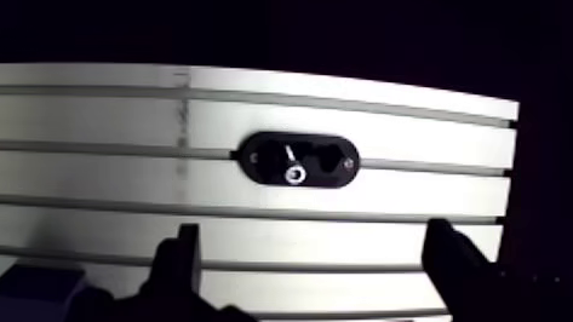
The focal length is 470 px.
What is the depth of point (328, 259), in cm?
41.8
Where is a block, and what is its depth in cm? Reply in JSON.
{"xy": [30, 318], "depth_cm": 34.0}
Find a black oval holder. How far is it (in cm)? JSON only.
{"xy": [301, 162], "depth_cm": 37.5}
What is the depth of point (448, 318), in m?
0.440
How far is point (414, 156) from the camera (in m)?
0.405
